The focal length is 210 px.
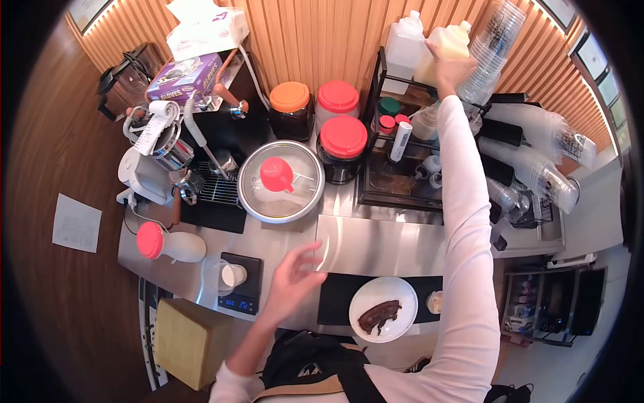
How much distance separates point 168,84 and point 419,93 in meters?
0.674

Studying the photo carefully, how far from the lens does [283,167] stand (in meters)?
0.479

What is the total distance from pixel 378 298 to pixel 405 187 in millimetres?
361

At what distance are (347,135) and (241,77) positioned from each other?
0.991ft

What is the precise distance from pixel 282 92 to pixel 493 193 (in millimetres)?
671

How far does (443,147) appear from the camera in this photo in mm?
289

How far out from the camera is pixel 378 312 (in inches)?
20.75

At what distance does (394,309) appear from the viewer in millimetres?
531

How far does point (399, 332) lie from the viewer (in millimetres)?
507

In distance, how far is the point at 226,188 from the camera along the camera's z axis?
58.7cm

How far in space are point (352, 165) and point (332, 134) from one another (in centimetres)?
13.3

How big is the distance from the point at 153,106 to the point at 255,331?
0.533m

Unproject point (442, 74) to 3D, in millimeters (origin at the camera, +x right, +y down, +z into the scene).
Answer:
(227, -237, 286)

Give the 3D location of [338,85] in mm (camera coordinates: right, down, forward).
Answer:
(51, -338, 543)

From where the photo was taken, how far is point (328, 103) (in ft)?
1.732

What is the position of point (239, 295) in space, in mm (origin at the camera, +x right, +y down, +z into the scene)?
(-247, 287, 536)

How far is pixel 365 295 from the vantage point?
54.0cm

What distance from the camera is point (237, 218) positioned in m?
0.611

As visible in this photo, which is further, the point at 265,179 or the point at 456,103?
the point at 265,179
